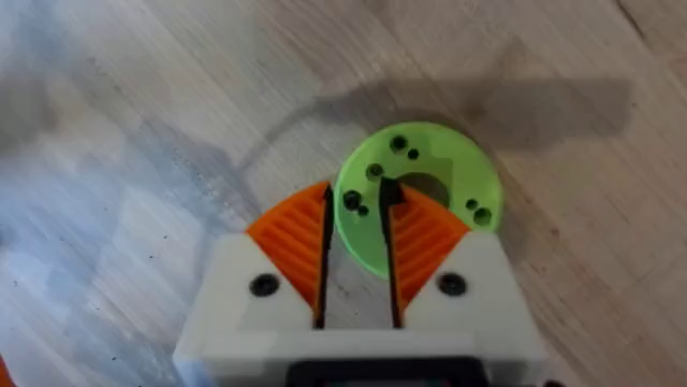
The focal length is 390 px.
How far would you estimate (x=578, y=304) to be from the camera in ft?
0.74

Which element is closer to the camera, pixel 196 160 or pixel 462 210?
pixel 462 210

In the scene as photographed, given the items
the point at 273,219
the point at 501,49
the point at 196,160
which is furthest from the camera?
the point at 196,160

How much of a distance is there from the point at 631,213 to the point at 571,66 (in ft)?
0.29

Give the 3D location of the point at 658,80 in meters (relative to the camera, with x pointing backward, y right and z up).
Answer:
(-0.205, 0.162, 0.057)

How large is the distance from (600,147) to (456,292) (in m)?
0.14

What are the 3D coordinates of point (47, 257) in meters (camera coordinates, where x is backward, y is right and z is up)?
(-0.252, -0.193, -0.044)

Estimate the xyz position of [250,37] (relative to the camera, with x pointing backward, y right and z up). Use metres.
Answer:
(-0.220, -0.055, 0.085)

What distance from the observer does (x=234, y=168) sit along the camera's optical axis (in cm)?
23.2

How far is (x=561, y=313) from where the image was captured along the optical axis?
8.97 inches

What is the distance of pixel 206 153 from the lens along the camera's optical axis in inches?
9.12

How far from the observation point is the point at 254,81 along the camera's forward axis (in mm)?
223

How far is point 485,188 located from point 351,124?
81mm

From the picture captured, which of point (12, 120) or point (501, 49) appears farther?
point (12, 120)

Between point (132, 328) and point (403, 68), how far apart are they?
23.4cm

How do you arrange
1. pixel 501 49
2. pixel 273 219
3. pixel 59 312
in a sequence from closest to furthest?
pixel 273 219 < pixel 501 49 < pixel 59 312

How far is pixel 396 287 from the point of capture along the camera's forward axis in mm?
146

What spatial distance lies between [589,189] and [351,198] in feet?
0.43

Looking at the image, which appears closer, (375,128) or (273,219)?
(273,219)

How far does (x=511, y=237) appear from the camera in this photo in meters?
0.22

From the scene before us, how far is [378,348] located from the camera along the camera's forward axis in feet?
0.33

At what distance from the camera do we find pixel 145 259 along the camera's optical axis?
24.6cm

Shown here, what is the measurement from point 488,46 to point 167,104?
0.18 metres
